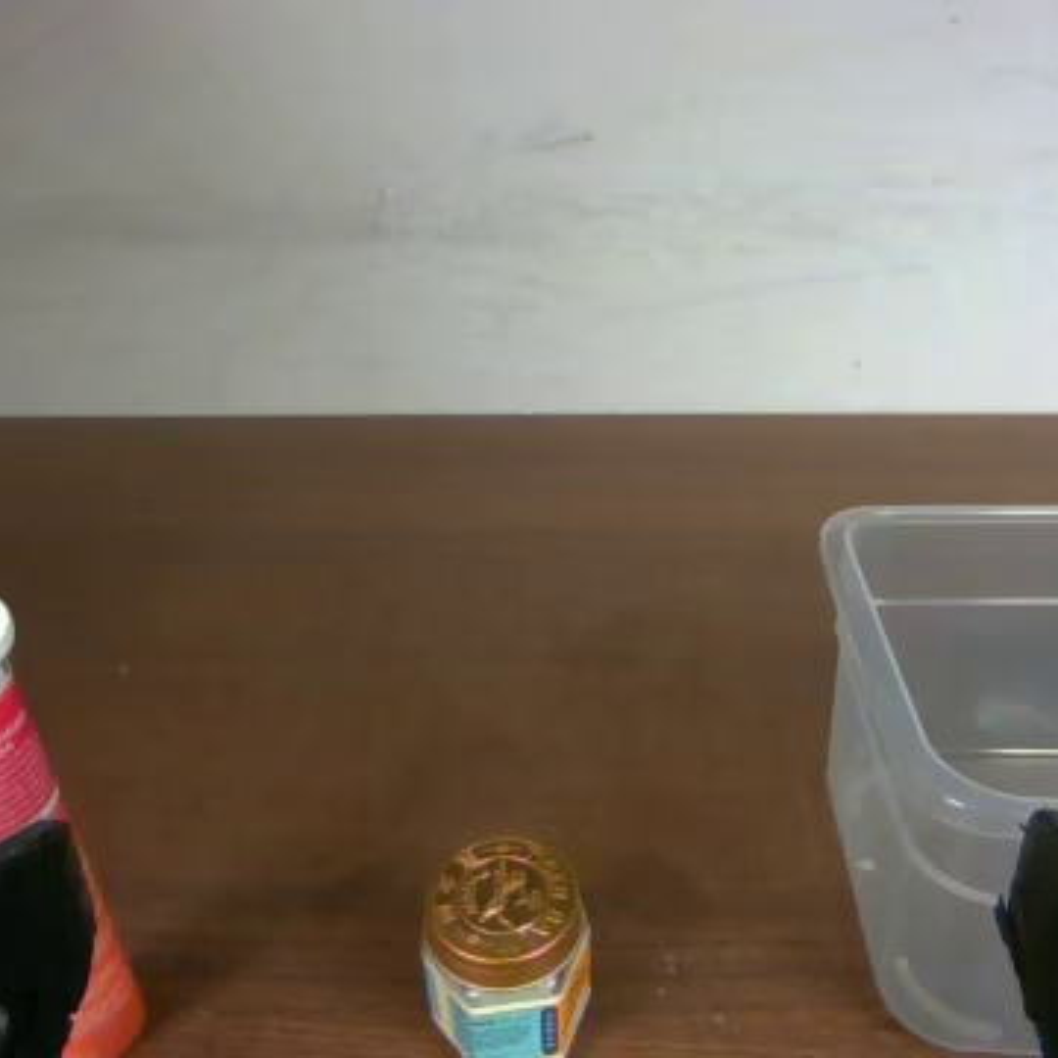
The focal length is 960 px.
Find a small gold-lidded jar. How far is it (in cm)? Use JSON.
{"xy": [506, 921], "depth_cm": 23.7}
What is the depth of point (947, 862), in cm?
20.2
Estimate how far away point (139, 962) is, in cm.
28.7
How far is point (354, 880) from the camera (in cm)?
31.3
